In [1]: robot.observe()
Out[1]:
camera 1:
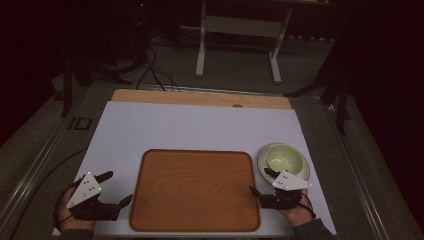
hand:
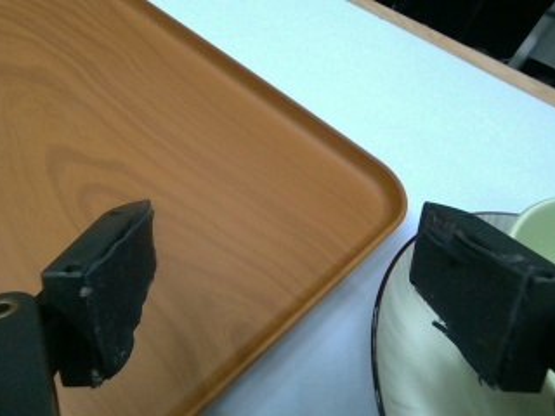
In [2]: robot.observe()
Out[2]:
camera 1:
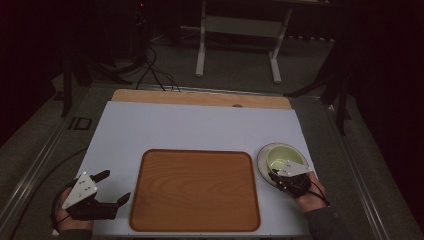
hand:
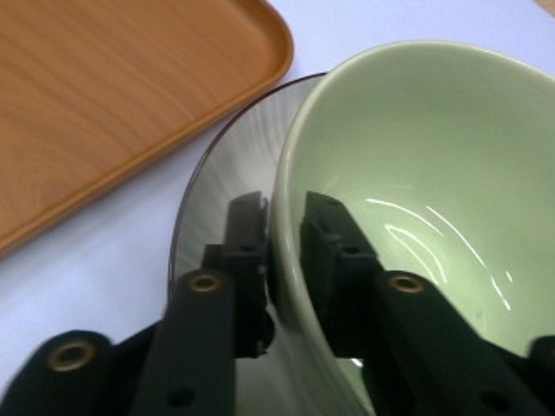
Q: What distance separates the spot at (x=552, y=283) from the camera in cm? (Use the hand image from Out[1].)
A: about 6.8 cm
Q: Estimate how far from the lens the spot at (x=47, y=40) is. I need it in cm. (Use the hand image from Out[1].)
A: about 26.4 cm
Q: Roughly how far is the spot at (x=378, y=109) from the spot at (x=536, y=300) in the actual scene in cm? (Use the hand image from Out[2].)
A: about 9.0 cm
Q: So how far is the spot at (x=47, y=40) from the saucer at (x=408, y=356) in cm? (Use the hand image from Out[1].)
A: about 30.8 cm
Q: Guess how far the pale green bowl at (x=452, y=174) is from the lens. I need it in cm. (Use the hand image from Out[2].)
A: about 15.6 cm
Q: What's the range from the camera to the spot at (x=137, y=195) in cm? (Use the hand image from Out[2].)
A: about 13.8 cm
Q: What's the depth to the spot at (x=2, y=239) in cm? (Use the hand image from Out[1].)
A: about 15.7 cm
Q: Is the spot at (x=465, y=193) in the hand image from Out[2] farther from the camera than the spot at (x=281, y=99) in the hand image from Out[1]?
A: no
